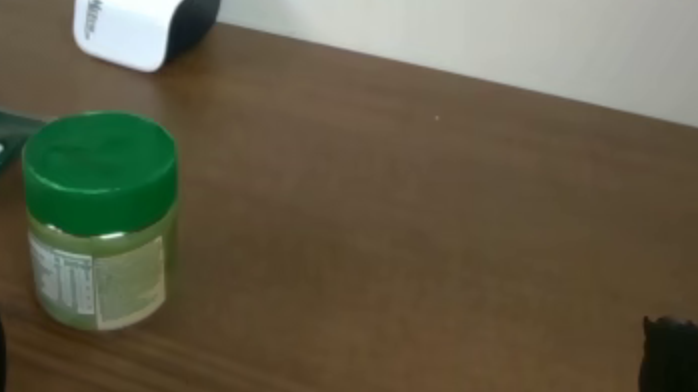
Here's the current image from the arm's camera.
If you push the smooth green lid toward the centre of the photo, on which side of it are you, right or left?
left
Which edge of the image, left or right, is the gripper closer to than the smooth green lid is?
right
